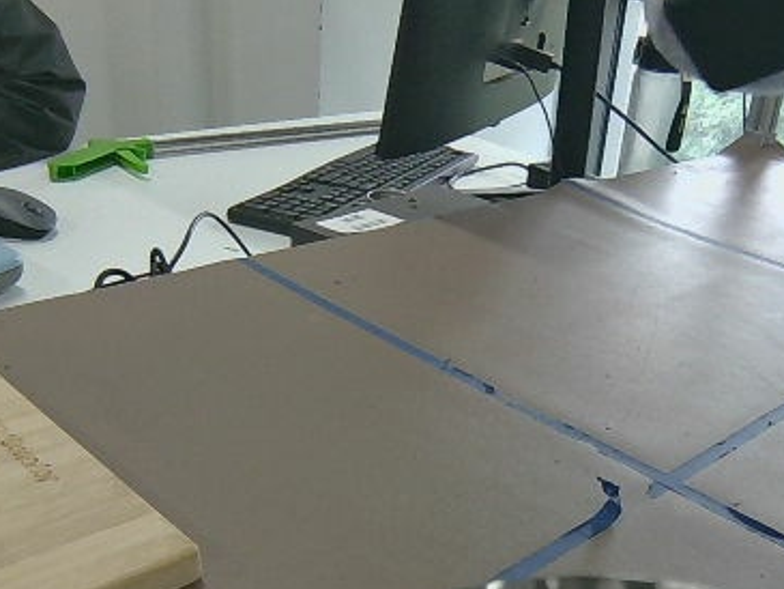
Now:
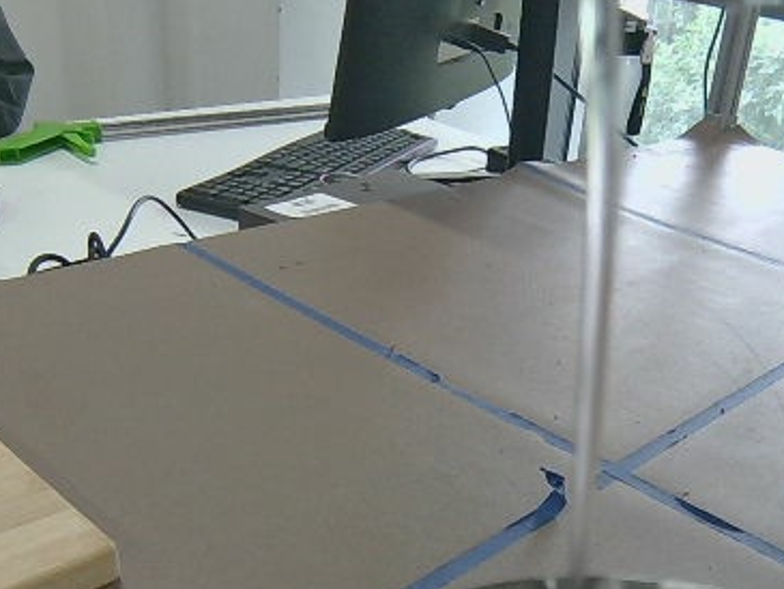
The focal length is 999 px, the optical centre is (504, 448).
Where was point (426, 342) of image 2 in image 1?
[480, 355]
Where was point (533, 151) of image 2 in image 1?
[575, 167]
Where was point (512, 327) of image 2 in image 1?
[562, 341]
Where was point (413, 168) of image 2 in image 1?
[455, 184]
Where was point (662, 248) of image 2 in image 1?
[705, 263]
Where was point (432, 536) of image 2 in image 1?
[494, 542]
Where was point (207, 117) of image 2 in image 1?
[254, 133]
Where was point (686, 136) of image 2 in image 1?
[724, 153]
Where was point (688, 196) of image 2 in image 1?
[729, 212]
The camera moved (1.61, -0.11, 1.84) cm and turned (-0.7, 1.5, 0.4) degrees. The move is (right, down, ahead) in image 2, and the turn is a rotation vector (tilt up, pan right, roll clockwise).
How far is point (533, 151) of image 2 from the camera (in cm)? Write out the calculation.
Same point in image 1: (575, 167)
Lens distortion: small
Corrected for the turn = (575, 167) rotated by (0.7, -1.5, -0.4) degrees = (547, 154)
Disparity in x = 547 - 533 = 14 px
Pixels from centre = 547 - 504 = 43 px
Depth = (focal length * move right - pixels from centre * move ahead) / disparity = (999 * 1.61 - 43 * 1.84) / 14 = (1608.39 - 79.12) / 14 = 1529.27 / 14 = 109.2 cm
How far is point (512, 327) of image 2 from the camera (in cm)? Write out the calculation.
Same point in image 1: (562, 341)
Lens distortion: small
Corrected for the turn = (562, 341) rotated by (0.7, -1.5, -0.4) degrees = (535, 328)
Disparity in x = 535 - 512 = 23 px
Pixels from centre = 535 - 504 = 31 px
Depth = (focal length * move right - pixels from centre * move ahead) / disparity = (999 * 1.61 - 31 * 1.84) / 23 = (1608.39 - 57.04) / 23 = 1551.35 / 23 = 67.5 cm
